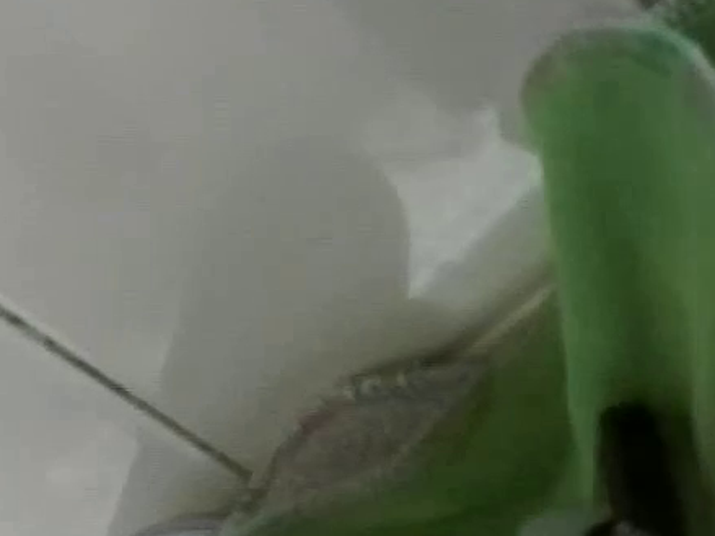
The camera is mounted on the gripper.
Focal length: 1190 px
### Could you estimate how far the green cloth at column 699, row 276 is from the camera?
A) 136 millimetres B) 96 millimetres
A)

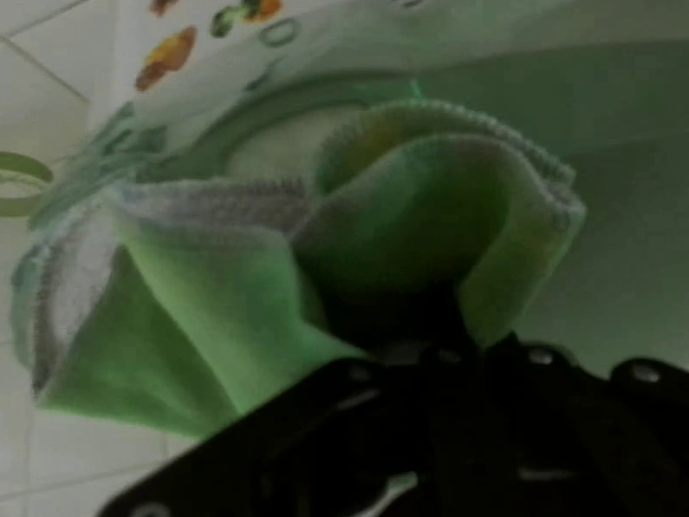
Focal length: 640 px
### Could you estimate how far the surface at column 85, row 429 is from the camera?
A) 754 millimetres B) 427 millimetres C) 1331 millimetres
B)

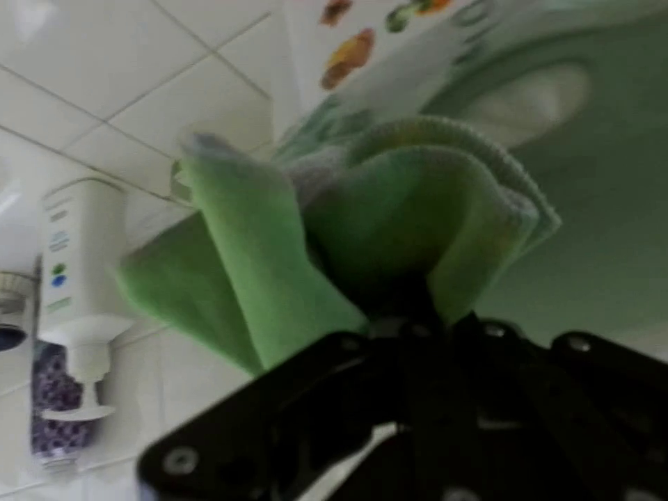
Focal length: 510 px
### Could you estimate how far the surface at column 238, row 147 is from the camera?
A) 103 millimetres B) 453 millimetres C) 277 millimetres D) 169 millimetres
B)

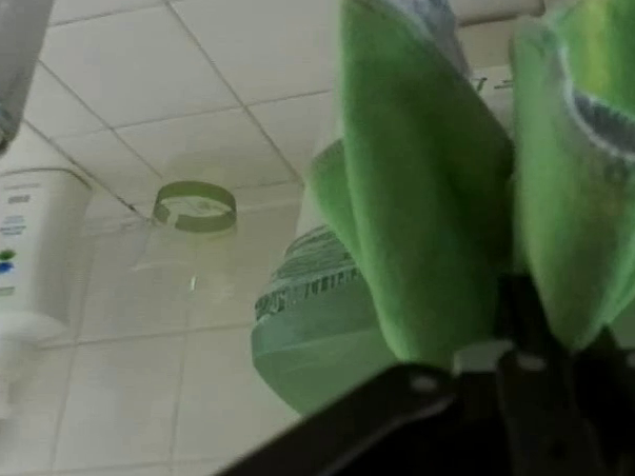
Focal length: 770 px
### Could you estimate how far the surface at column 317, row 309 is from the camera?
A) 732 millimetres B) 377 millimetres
B)

